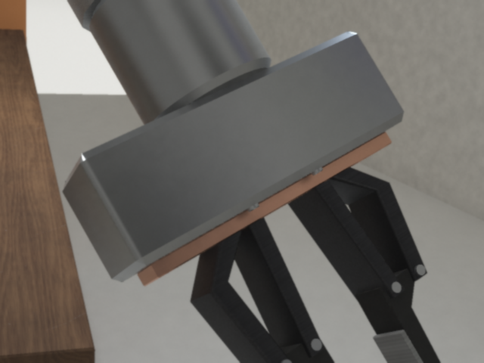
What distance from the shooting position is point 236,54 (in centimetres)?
28.9

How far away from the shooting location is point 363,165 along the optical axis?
178.42 inches

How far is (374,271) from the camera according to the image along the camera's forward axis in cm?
30.6

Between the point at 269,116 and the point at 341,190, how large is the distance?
51 millimetres

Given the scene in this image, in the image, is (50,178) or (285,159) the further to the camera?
(50,178)

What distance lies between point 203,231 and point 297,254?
2.978m

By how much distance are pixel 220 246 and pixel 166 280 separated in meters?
2.654

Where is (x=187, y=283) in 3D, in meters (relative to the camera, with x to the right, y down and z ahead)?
(-0.209, 0.395, 2.883)

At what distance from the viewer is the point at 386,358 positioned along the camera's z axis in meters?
0.321

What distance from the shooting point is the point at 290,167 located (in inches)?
11.61

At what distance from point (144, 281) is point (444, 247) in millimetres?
3308

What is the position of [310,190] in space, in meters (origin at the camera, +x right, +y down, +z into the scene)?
(0.028, 0.004, 0.309)

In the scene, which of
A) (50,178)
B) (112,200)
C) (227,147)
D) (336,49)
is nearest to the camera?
(112,200)

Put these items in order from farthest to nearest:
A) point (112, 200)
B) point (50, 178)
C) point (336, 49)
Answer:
point (50, 178), point (336, 49), point (112, 200)

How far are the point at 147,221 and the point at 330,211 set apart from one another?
0.081 m

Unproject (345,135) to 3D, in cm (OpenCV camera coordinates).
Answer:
(4.3, -1.9, 31.0)

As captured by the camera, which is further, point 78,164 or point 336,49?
point 336,49

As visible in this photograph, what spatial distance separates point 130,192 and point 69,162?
3955 millimetres

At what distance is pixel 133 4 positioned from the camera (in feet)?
0.944

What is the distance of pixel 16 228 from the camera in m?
0.972

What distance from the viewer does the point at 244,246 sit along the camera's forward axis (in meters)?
0.299

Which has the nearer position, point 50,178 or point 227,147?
point 227,147

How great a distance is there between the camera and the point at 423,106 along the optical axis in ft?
13.373
